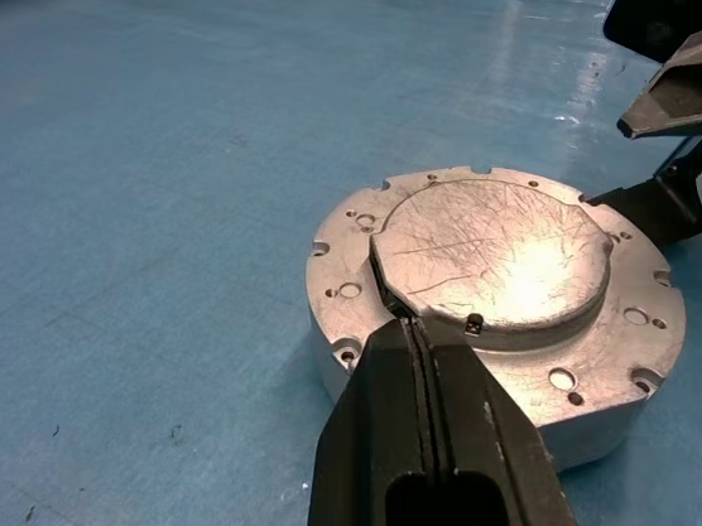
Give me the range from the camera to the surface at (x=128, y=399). Depth: 0.134 m.
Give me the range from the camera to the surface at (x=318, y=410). Depth: 0.134 m.
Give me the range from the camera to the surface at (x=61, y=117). Depth: 0.258 m.
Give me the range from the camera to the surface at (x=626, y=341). Depth: 0.108 m.
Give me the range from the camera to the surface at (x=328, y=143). Depth: 0.247 m.
